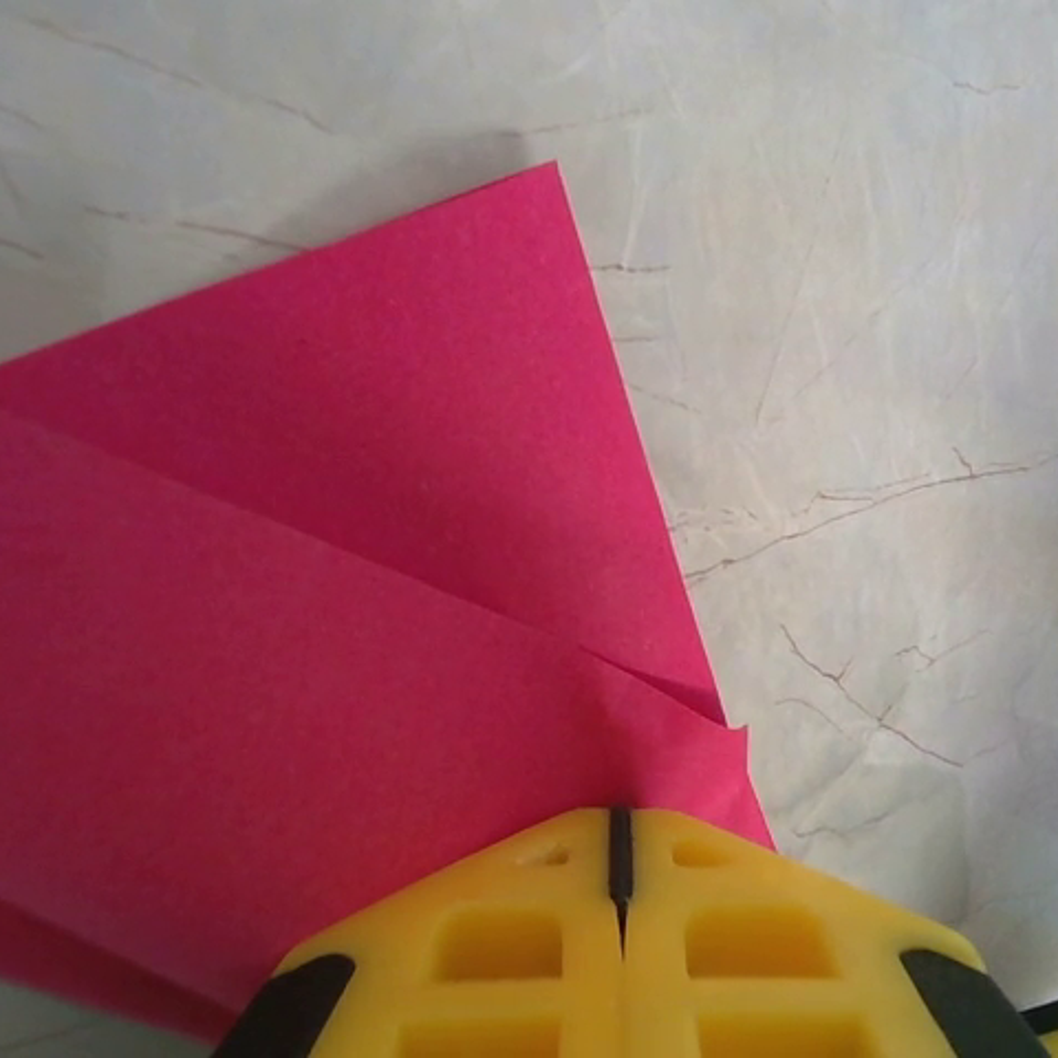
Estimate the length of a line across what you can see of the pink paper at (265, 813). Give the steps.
True span ≈ 3.6 cm
Endpoints: (192, 996), (368, 558)
Apparent span = √((368 − 192)² + (996 − 558)²) = 472 px
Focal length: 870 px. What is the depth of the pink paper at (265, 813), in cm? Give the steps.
Depth = focal length × true span ÷ apparent span = 870 × 3.6 ÷ 472 = 6.6 cm
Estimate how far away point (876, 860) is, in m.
0.135
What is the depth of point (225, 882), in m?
0.066
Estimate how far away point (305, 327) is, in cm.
6.3
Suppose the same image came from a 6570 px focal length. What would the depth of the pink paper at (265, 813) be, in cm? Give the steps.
Depth = focal length × true span ÷ apparent span = 6570 × 3.6 ÷ 472 = 50.1 cm
